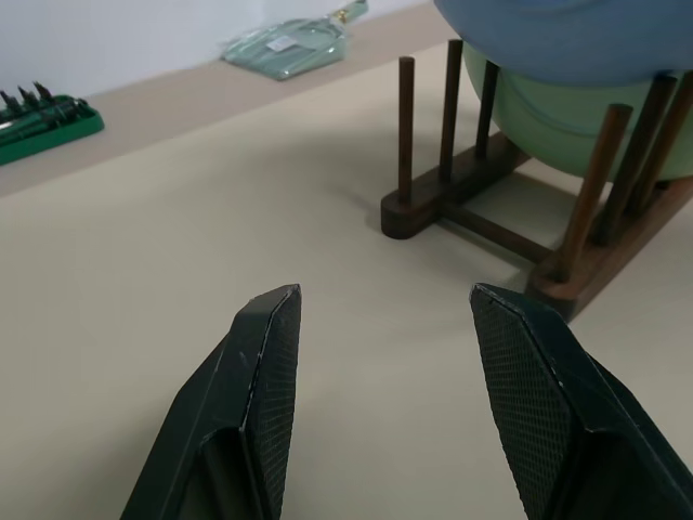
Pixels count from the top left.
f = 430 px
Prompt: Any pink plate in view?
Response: nope

Prompt: distance from camera to the point at column 496, row 204? Roughly is fine. Reply in plain English.
Response: About 10 inches.

Prompt: Check whether the camera can see a green plate.
Response: yep

